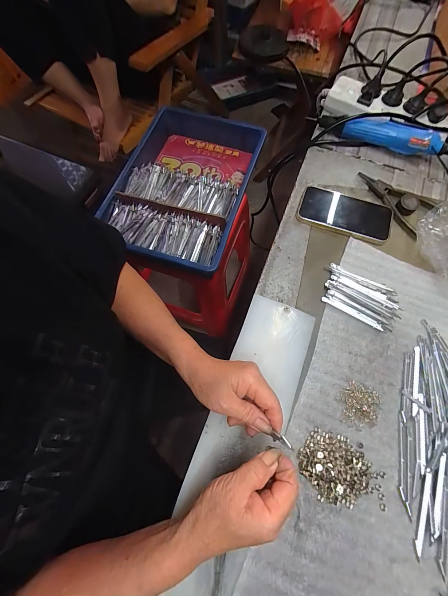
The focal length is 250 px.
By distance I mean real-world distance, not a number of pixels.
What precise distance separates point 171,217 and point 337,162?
1.069 feet

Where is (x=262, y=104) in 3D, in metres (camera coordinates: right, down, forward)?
(0.195, -0.985, 1.285)

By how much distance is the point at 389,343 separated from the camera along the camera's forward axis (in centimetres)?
34.8

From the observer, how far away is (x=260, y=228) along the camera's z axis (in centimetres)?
113.5

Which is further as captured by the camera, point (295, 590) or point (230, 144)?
point (230, 144)

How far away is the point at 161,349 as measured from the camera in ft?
0.98

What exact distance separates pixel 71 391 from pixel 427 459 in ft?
1.31

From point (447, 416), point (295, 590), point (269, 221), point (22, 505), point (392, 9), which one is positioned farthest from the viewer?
point (269, 221)

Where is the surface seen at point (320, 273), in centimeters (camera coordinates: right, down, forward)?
(14.8, -3.8, 38.6)

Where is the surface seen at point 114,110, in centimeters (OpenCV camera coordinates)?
(-35.2, -60.1, 81.0)

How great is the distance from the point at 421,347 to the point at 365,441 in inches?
5.79

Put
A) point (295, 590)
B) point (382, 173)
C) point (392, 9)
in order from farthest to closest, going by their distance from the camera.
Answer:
point (392, 9)
point (382, 173)
point (295, 590)

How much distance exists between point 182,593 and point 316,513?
0.521 feet

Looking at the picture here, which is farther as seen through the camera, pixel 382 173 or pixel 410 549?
pixel 382 173

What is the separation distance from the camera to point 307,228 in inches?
16.12

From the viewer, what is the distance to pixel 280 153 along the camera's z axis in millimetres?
1022

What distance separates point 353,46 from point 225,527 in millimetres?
848

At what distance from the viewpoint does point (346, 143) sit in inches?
18.14

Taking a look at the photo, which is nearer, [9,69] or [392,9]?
[392,9]

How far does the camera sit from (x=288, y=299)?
0.37 m

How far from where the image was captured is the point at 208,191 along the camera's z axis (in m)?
0.55

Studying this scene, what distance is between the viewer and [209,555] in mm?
214

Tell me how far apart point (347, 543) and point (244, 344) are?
0.779ft
